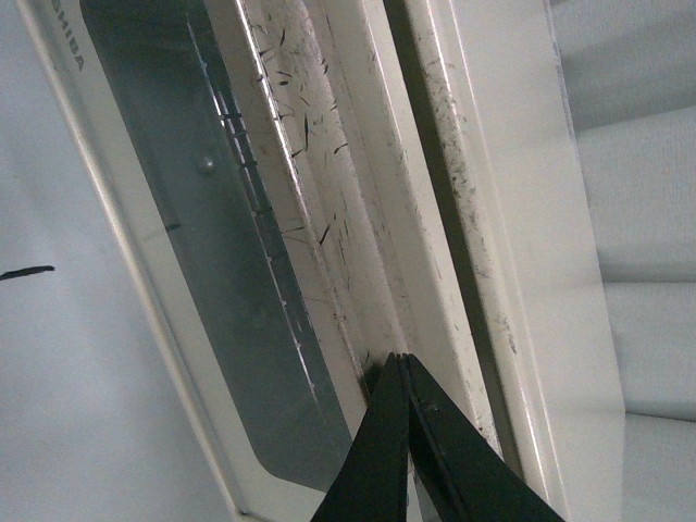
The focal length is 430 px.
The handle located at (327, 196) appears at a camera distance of 4 in.
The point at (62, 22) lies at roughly 7 in from the camera.
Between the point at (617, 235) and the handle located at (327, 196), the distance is 10 in.
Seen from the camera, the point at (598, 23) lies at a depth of 9 in.
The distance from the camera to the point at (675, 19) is 9 in.
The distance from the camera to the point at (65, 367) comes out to 8 in.
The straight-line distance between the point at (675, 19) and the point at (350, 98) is 9 in.
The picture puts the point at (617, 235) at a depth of 11 in.
